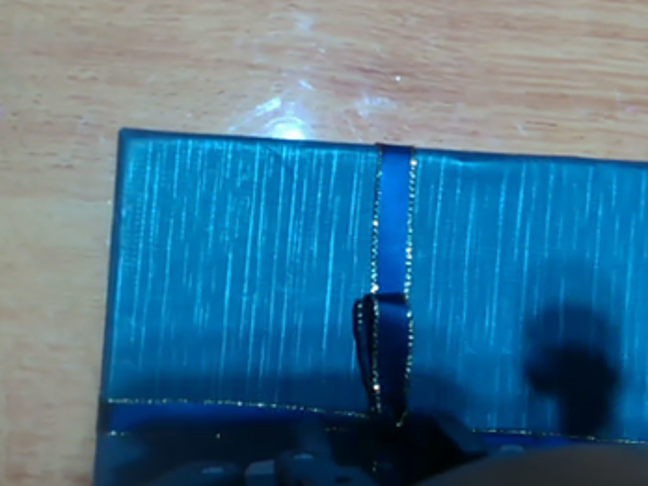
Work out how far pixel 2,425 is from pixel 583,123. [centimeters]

20.1cm

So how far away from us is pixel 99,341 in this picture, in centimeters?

25.0cm

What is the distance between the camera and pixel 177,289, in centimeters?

22.1cm

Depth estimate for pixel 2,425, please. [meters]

0.246m

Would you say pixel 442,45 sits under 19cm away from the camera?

no

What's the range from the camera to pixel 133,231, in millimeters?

221mm

